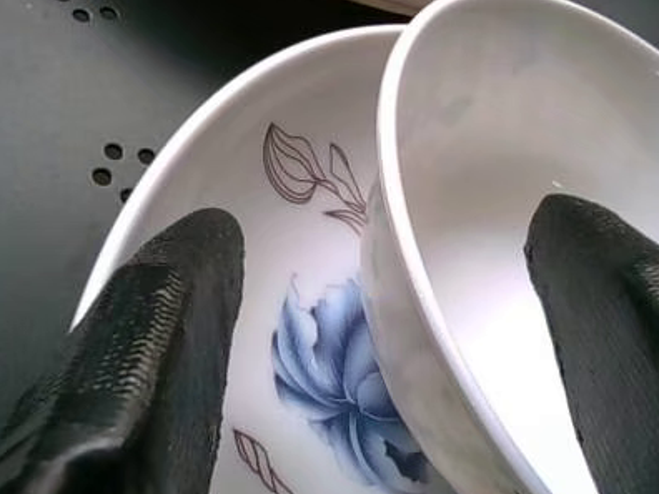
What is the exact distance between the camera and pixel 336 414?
139 millimetres

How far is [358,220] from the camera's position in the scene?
16.1cm

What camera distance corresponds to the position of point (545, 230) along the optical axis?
0.342 feet

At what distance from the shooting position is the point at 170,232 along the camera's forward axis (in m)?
0.095

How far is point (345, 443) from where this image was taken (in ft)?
0.453

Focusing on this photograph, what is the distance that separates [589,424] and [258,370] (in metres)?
0.067

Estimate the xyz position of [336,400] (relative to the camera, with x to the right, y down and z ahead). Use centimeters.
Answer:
(0.1, 3.0, 14.0)

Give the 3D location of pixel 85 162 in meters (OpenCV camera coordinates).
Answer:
(-0.053, -0.019, 0.146)

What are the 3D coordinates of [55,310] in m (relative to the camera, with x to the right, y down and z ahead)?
(-0.051, 0.012, 0.128)

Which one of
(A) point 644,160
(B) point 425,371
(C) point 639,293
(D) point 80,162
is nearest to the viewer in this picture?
(C) point 639,293

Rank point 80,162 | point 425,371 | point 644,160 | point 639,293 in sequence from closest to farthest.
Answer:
1. point 639,293
2. point 425,371
3. point 80,162
4. point 644,160

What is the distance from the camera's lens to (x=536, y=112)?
16.9 cm

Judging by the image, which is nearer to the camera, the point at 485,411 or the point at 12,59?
the point at 485,411

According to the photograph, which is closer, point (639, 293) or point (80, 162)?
point (639, 293)

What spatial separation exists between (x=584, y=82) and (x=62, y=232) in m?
0.127

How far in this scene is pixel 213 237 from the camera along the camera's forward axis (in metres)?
0.097

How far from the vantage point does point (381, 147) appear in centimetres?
10.4

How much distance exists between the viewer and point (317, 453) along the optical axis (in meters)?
0.135

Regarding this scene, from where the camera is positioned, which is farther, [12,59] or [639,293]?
[12,59]

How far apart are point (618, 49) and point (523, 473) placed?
4.65 inches

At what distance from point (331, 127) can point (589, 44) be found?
0.065m
